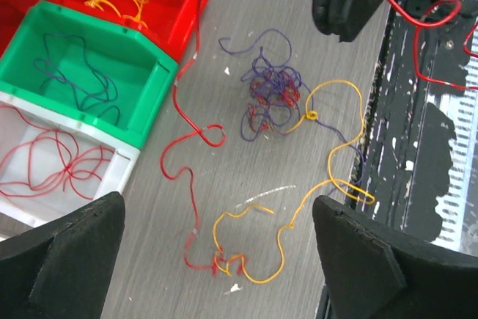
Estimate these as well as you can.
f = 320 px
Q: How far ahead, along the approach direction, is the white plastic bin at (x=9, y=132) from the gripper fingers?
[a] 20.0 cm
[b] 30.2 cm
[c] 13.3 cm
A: a
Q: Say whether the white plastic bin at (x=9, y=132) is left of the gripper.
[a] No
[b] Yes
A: b
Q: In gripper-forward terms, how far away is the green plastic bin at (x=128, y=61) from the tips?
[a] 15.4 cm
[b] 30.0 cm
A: b
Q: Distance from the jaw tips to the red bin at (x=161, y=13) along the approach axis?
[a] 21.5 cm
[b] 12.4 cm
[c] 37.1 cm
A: c
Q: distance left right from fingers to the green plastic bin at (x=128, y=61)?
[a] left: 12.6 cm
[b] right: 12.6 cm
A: a
